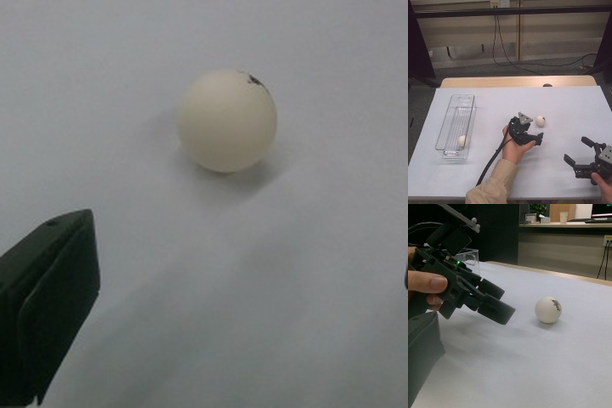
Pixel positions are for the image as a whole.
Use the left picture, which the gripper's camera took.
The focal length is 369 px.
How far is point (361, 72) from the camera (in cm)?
21.0
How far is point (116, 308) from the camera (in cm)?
11.8
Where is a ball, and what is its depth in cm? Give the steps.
Location: (227, 119)
Endpoints: (227, 70), (227, 172)
Span in pixels = 172 - 70 = 102 px
Actual span ≈ 3.8 cm
Depth = focal length * actual span / span in pixels = 369 * 3.8 / 102 = 13.7 cm
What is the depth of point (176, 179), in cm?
15.2
